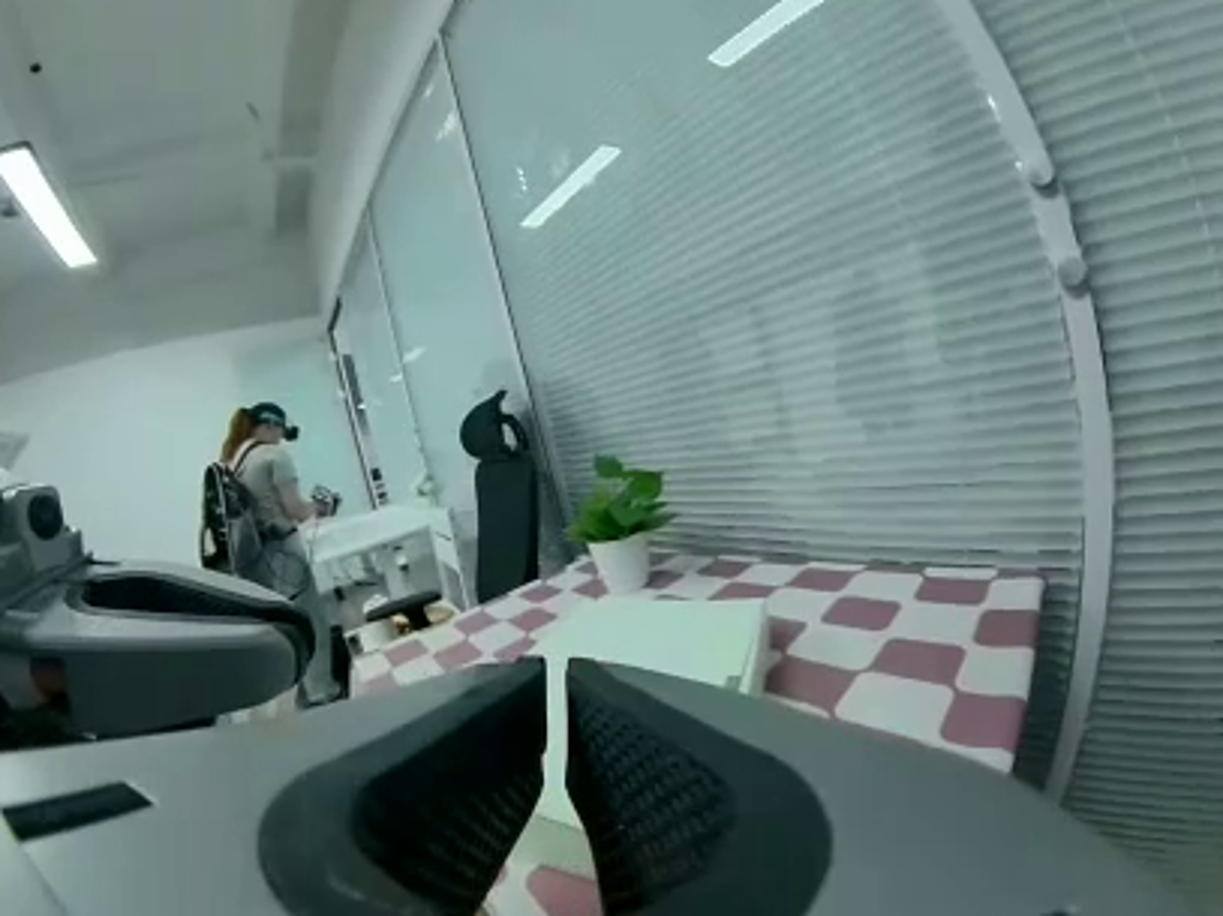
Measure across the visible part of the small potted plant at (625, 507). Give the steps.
Actual span ≈ 19.2 cm
Endpoints: (601, 576), (639, 469)
Apparent span = √((639 − 601)² + (576 − 469)²) = 114 px
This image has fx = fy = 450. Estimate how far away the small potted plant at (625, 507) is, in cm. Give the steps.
Depth = focal length × actual span / apparent span = 450 × 19.2 / 114 = 75.8 cm
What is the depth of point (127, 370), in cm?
291.5
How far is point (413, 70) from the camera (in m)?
1.368
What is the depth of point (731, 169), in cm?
62.3
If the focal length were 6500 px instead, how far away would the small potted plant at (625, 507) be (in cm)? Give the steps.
Depth = focal length × actual span / apparent span = 6500 × 19.2 / 114 = 1094.7 cm
